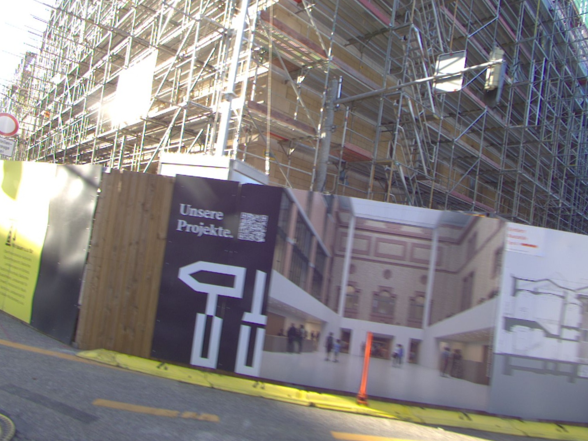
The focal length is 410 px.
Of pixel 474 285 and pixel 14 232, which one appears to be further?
pixel 14 232

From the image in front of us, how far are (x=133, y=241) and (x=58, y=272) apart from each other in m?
1.08

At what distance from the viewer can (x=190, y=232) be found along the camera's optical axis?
4.38 metres

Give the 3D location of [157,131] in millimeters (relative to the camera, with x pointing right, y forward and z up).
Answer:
(-4443, 13086, 2783)

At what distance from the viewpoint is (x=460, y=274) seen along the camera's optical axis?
4.37 meters

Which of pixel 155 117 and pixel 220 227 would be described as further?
pixel 155 117

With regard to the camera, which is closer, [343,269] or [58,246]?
[343,269]

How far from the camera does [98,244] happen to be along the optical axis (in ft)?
14.8

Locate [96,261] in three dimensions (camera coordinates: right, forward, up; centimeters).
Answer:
(-222, 449, -45)

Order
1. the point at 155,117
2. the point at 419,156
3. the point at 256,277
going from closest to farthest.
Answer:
the point at 256,277, the point at 155,117, the point at 419,156

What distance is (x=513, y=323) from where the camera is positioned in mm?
4376

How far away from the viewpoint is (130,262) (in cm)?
445

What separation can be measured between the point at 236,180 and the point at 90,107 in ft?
58.7

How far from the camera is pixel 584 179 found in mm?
30428

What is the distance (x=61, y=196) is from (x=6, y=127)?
760 cm

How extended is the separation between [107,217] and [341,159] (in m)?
9.51

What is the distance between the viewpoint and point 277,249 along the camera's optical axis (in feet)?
14.3

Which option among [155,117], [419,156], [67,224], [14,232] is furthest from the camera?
[419,156]

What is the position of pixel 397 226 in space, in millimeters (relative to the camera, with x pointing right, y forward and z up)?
(1101, 4382, -61)

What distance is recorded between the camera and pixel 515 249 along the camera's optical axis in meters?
4.46

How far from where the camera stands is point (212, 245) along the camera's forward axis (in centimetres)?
436

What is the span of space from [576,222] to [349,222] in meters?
34.8

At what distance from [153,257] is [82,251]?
87 cm
